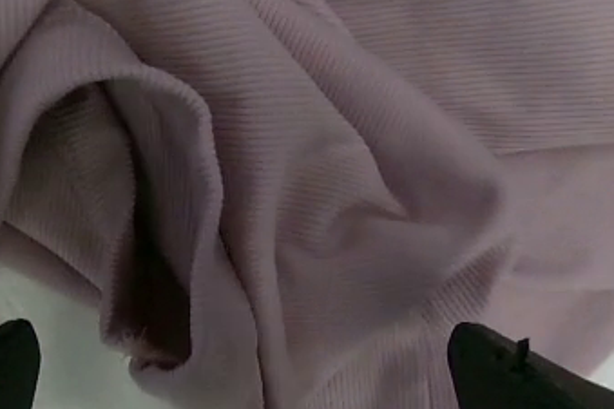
Compared with the fingertips, the ribbed pink garment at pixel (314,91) sits off to the side by 13mm right.
